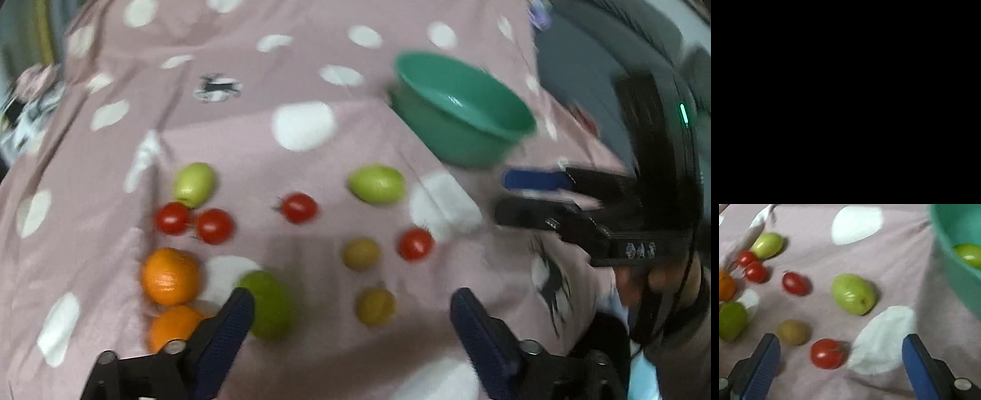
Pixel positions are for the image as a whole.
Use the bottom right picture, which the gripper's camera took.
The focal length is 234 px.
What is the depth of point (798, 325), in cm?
22.3
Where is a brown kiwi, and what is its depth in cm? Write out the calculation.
Location: (793, 331)
Edges: (793, 319), (793, 346)
Apparent span = 346 - 319 = 27 px
Real span: about 2.6 cm
Distance = focal length * real span / apparent span = 234 * 2.6 / 27 = 22.5 cm
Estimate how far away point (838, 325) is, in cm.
22.8
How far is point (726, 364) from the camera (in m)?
0.226
